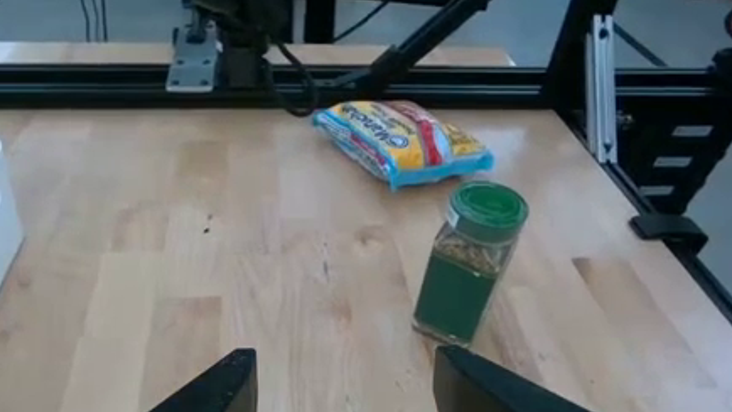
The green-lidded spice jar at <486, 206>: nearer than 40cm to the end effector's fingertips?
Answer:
Yes.
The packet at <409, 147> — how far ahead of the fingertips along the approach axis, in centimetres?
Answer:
38.6cm.
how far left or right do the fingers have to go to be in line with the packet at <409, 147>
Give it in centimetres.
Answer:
Right by 9.1cm.
